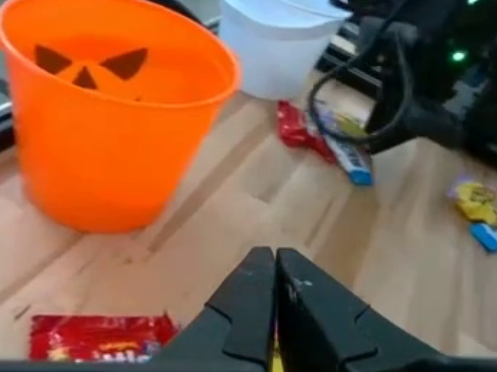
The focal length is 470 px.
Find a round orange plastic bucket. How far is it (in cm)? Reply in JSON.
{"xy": [125, 73], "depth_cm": 36.7}
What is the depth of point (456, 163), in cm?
58.4
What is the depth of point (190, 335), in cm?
6.5
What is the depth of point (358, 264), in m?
0.380
